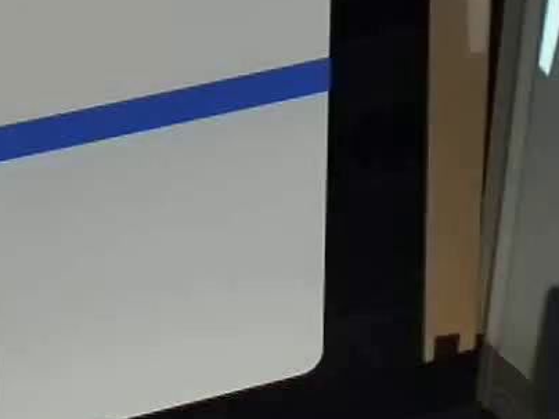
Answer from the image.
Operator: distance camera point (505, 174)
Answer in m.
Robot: 1.730
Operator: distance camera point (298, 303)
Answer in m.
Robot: 0.763
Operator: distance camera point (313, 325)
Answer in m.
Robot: 0.781
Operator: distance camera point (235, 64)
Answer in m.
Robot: 0.641
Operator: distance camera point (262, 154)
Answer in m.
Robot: 0.683
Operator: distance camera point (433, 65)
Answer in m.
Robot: 1.580
